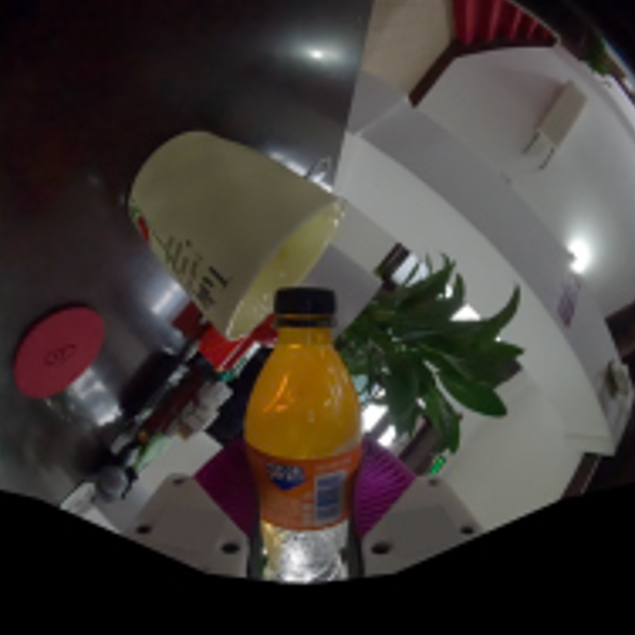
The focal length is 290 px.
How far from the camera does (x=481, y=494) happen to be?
227.2cm

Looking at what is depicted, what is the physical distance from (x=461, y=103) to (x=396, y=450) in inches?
162.09

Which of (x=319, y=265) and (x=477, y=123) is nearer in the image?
(x=319, y=265)

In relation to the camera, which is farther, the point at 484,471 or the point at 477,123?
the point at 484,471

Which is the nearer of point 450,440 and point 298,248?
point 298,248

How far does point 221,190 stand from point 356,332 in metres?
0.500

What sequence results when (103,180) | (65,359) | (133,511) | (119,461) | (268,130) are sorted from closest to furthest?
(103,180)
(65,359)
(268,130)
(119,461)
(133,511)

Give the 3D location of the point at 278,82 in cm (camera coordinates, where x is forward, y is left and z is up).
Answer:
(14.7, 2.3, 15.6)

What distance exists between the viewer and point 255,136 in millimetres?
180

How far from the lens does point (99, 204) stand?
0.348 ft

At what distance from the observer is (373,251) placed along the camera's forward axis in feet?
10.198

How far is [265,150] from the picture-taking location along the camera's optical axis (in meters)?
0.206

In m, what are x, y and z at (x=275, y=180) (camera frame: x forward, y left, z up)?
(0.120, 0.018, 0.060)

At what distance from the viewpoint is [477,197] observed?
1.020 m

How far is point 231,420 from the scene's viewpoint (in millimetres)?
927

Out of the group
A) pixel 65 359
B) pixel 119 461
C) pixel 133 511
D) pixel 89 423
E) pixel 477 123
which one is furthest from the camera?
pixel 477 123

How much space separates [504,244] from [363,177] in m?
0.680

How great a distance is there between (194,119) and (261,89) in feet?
0.174

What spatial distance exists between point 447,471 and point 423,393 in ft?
11.306

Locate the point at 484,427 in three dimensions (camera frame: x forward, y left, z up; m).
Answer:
(3.097, -2.128, -1.378)

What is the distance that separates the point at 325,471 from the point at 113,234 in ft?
0.524

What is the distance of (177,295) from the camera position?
25.6 cm

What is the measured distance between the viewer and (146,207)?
0.394 ft
